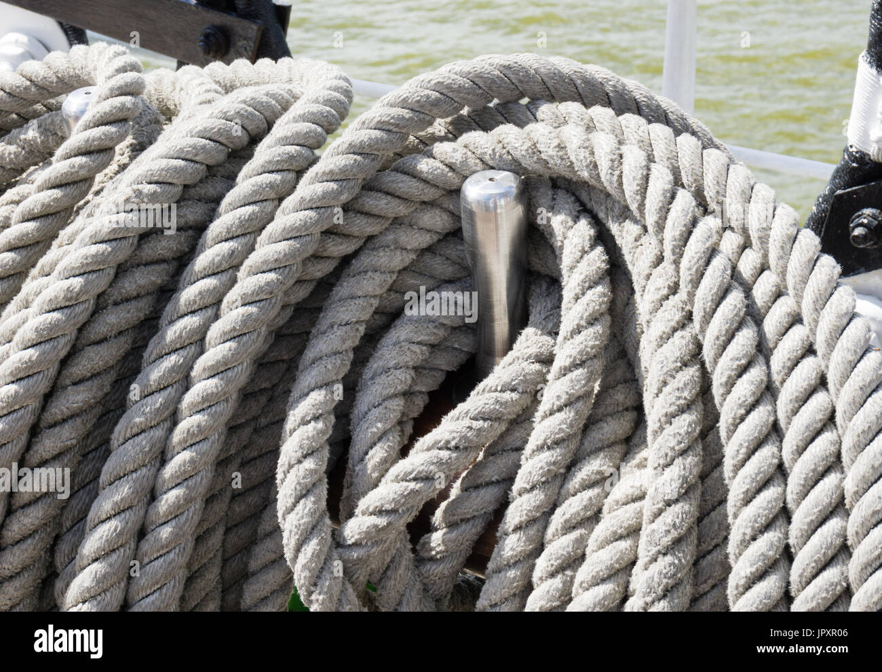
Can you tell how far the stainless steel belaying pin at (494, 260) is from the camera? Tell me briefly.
About 0.953 meters from the camera.
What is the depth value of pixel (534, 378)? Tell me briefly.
It's about 0.942 meters away.
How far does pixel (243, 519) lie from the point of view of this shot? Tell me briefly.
Maybe 0.981 meters.
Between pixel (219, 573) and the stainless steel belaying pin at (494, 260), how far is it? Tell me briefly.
0.265 meters or so.
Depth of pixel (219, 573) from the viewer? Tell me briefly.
About 0.968 meters.
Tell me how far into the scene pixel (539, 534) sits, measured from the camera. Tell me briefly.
0.902 meters, roughly.
